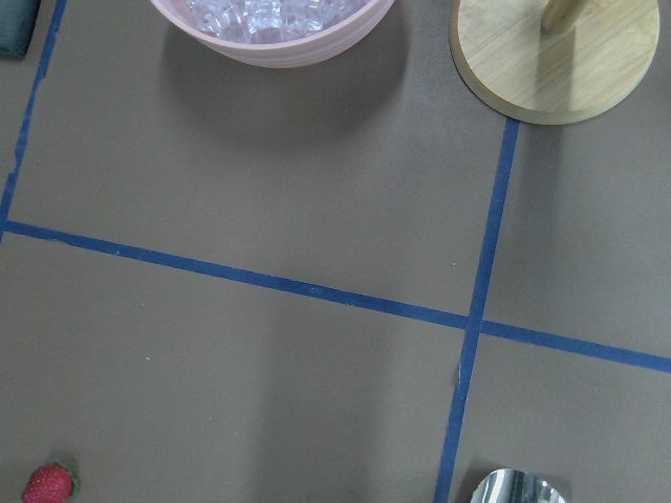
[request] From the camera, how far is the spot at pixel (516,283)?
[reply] About 14.2 in.
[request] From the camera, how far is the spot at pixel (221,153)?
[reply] About 15.7 in.
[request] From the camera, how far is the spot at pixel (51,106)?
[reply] About 16.6 in.
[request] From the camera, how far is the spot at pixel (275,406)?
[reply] About 14.7 in.
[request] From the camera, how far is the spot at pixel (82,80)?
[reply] About 16.6 in.
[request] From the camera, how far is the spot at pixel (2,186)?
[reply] About 16.5 in.
